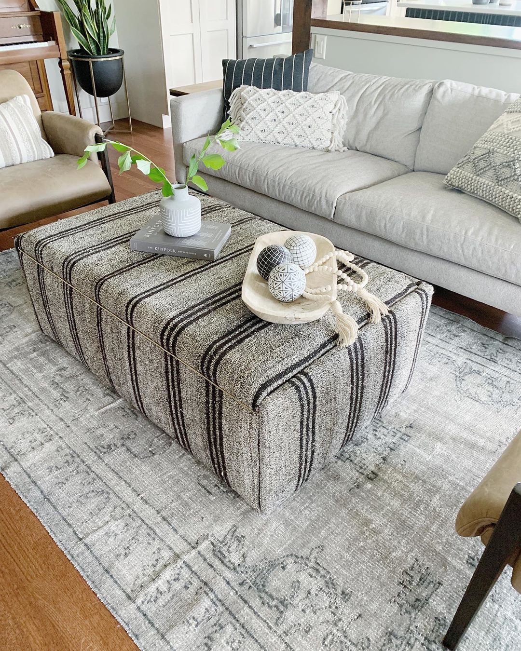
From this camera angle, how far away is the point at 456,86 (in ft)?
7.92

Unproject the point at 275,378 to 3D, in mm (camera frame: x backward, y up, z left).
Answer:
(-1183, -119, -33)

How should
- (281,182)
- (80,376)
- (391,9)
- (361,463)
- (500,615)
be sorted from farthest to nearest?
(391,9), (281,182), (80,376), (361,463), (500,615)

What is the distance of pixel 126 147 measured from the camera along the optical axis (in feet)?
5.15

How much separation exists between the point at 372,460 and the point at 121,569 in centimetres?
73

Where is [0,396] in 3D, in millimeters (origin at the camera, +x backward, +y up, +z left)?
(-1735, -233, 857)

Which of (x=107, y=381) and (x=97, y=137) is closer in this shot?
(x=107, y=381)

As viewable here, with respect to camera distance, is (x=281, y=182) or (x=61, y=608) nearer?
(x=61, y=608)

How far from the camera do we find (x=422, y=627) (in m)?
1.12

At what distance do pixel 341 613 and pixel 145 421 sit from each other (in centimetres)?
80

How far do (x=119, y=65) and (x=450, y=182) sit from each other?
2.97 meters

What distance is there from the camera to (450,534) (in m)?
1.31

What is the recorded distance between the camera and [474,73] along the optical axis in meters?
2.73

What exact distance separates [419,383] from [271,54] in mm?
4585

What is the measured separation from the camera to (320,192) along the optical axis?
229cm

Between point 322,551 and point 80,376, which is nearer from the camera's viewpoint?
point 322,551

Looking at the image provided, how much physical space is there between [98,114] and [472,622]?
4.27 m

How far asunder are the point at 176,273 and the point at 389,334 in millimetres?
635

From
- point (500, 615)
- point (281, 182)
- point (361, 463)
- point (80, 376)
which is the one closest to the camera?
point (500, 615)

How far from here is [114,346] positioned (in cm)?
155

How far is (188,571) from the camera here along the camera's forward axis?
1.23 metres

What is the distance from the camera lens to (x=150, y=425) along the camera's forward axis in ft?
5.34

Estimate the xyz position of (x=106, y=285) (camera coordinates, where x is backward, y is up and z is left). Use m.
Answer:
(-1.51, 0.11, 0.44)
